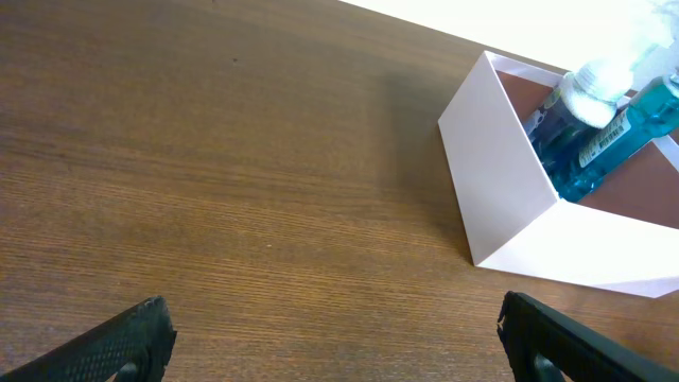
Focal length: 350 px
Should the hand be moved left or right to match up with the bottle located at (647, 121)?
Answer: Right
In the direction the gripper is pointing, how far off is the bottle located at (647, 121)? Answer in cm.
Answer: 22.7 cm
